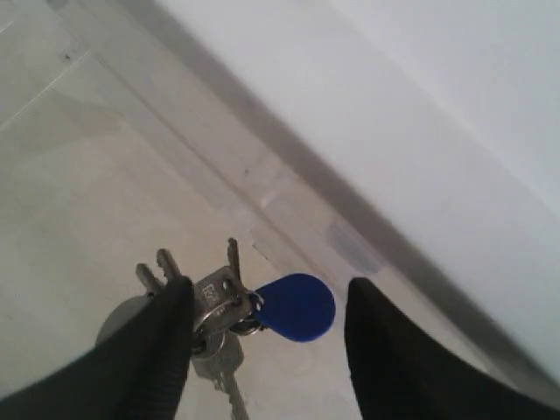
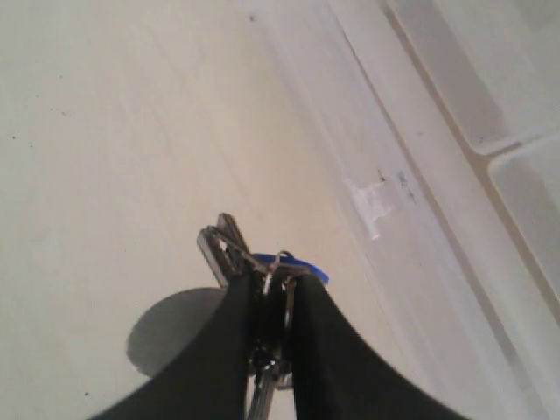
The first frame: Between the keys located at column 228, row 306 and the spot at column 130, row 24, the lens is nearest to the keys located at column 228, row 306.
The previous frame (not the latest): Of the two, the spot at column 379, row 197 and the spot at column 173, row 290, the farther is the spot at column 379, row 197.
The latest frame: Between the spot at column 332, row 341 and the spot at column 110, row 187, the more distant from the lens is the spot at column 110, row 187.
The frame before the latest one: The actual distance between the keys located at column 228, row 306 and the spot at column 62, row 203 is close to 156 millimetres.
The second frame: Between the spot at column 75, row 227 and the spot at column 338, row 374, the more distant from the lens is the spot at column 75, row 227.
